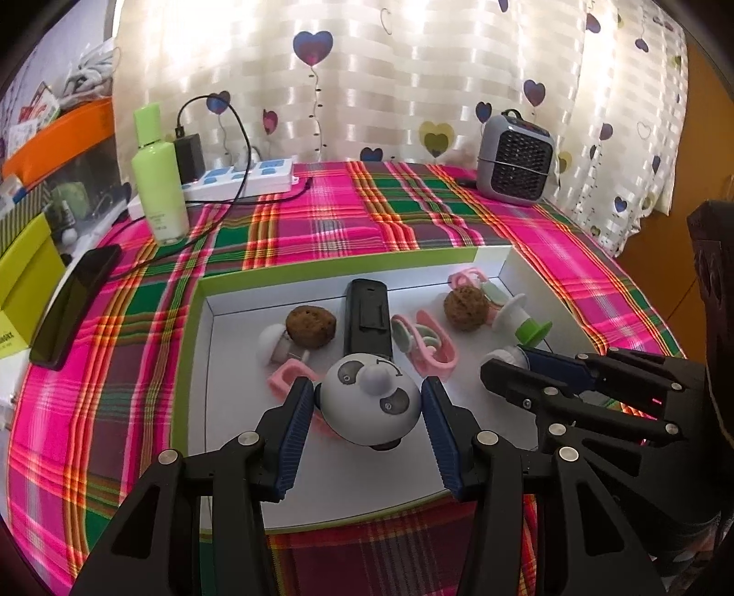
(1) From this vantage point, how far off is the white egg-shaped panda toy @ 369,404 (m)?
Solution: Its depth is about 0.109 m.
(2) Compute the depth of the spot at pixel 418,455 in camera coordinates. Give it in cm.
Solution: Around 13.2 cm.
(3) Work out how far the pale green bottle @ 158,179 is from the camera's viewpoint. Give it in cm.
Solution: Roughly 19.6 cm from the viewpoint.
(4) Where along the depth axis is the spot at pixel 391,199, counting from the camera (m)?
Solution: Looks like 0.332 m.
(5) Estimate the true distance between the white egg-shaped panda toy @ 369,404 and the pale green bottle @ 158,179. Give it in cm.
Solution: Approximately 27.5 cm.
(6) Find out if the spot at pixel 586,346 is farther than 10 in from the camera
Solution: No
